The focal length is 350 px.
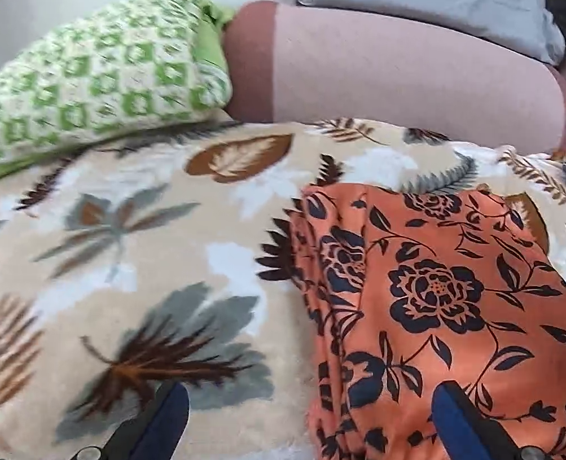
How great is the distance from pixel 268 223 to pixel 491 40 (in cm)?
67.2

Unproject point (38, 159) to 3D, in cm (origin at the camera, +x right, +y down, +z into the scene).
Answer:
(-37.0, -12.4, 42.6)

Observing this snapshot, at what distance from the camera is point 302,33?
549 mm

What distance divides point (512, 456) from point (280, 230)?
286 millimetres

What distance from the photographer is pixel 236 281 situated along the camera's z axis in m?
0.276

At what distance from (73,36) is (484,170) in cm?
67.1

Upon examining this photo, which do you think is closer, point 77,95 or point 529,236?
point 529,236

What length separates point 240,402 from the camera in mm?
194

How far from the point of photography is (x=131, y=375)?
20.5 centimetres

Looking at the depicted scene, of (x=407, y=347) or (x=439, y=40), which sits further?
(x=439, y=40)

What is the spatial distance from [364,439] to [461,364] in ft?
0.255

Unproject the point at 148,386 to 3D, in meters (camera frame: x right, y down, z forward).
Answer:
(-0.091, 0.099, 0.199)

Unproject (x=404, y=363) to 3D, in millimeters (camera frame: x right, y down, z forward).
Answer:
(66, 71, 171)

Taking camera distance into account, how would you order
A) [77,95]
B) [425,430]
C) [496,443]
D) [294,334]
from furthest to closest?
1. [77,95]
2. [294,334]
3. [425,430]
4. [496,443]

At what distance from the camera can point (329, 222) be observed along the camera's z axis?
10.58 inches

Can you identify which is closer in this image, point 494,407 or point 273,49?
point 494,407

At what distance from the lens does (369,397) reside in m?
0.151

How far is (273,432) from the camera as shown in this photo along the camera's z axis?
17.9 cm

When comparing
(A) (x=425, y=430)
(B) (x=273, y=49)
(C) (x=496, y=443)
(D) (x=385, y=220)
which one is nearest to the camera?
(C) (x=496, y=443)

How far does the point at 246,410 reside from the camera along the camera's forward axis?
0.623 feet

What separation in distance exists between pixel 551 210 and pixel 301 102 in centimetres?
43.6

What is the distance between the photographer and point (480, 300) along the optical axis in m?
0.210

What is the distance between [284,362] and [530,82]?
0.755 meters
